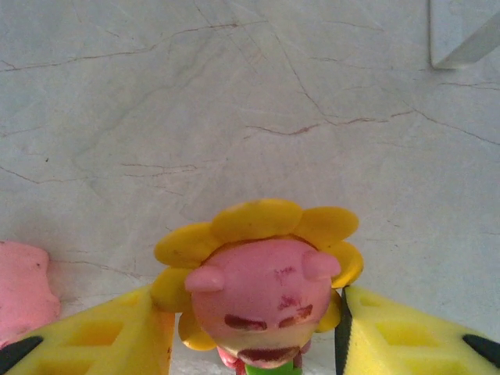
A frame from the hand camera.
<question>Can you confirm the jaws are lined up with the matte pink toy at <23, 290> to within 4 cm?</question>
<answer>No</answer>
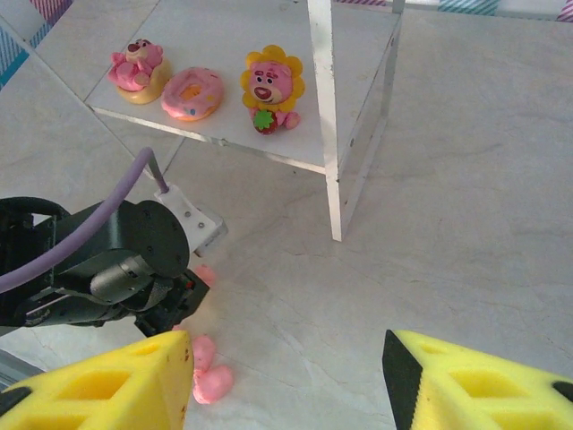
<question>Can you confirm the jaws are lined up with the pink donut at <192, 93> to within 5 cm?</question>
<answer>No</answer>
